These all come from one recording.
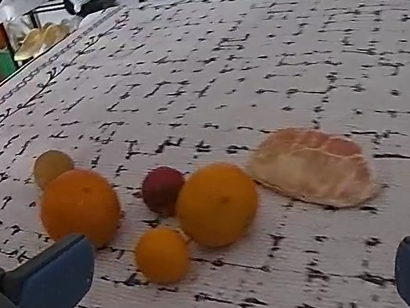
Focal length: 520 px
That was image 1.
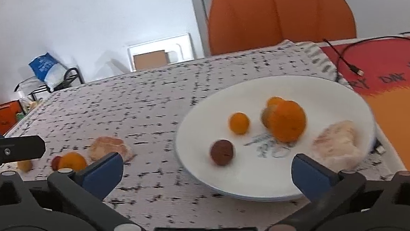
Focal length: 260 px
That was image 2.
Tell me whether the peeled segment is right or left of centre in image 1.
right

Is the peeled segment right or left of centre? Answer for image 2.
right

